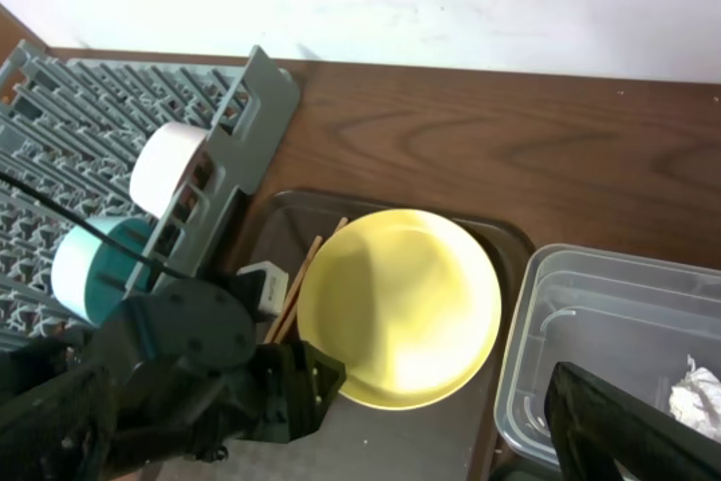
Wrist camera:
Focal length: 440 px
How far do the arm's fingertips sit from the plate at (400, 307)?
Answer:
323mm
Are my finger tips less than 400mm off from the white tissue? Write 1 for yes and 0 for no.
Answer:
1
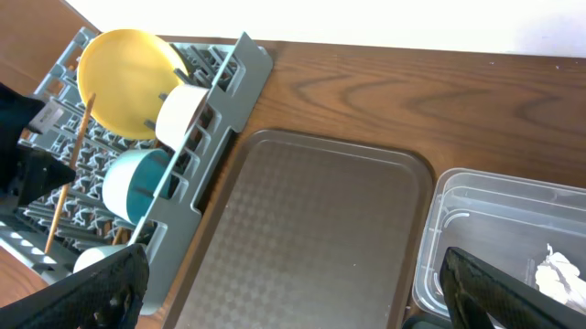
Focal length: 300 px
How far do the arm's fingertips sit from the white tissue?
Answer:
334mm
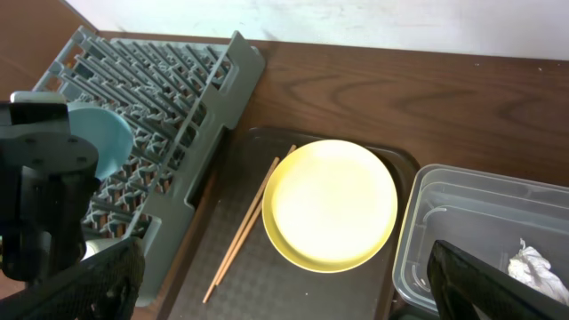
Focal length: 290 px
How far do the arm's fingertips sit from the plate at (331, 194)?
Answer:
327mm
